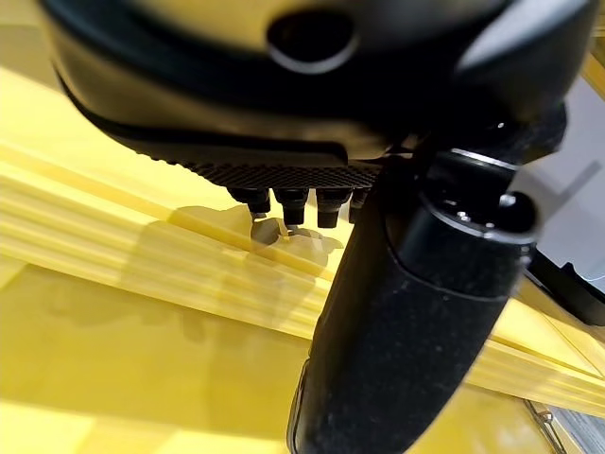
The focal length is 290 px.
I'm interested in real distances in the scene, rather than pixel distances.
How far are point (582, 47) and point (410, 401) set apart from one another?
0.08m

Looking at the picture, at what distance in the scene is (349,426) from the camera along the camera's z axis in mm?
81

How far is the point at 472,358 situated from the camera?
2.79 inches

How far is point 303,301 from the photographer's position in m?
0.16

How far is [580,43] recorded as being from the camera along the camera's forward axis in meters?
0.05

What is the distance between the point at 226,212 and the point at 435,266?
4.79 inches

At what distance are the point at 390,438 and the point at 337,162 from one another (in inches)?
3.01

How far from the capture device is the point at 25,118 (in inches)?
6.05

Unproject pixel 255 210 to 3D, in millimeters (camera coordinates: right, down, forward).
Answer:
(-31, -15, 144)

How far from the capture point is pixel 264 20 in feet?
0.14

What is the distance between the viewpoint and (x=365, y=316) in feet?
0.23

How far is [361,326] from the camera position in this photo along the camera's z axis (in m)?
0.07

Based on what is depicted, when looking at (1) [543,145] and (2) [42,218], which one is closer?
(1) [543,145]

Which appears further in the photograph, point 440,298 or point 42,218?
point 42,218

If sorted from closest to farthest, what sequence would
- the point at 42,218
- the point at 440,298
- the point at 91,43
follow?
the point at 91,43, the point at 440,298, the point at 42,218

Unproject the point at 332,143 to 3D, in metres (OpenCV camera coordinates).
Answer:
(0.003, -0.021, 0.061)

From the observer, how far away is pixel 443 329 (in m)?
0.07

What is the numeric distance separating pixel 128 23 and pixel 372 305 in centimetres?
6.8

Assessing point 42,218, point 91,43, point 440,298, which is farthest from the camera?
point 42,218

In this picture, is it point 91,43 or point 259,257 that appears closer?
point 91,43

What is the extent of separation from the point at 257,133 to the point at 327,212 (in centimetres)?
8.5

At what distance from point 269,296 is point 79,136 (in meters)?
0.14

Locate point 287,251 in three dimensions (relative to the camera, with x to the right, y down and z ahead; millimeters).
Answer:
(-16, 5, 155)
